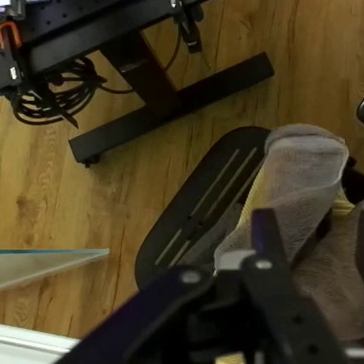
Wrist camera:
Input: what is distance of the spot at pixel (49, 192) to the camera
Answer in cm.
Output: 155.3 cm
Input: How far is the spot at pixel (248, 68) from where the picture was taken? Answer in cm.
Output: 146.0 cm
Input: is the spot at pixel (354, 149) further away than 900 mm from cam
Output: yes
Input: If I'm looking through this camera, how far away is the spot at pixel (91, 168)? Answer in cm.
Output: 153.8 cm
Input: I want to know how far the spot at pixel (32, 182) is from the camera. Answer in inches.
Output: 61.7 in
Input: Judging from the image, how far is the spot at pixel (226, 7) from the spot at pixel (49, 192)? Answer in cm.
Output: 78.1 cm
